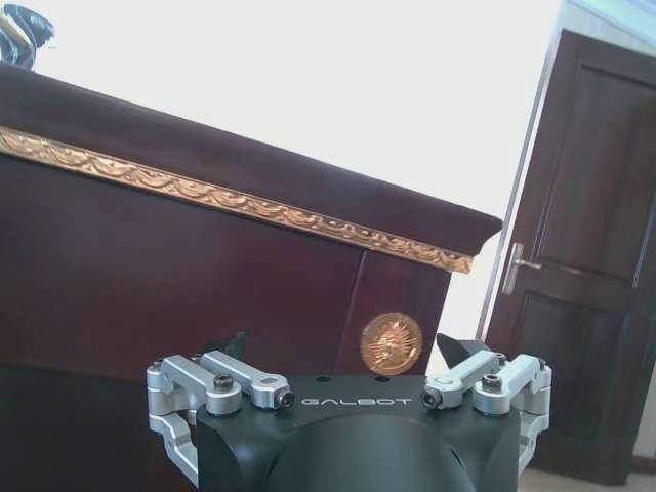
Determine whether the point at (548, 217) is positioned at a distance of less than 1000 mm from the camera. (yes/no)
No.
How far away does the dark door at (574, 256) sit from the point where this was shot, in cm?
About 157.2 cm.
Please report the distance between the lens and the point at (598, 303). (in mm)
About 1596 mm.
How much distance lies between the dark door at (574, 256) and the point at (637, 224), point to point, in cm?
About 29.7 cm.
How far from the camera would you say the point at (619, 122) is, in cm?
About 155.7 cm.
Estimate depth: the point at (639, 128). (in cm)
About 155.8 cm.
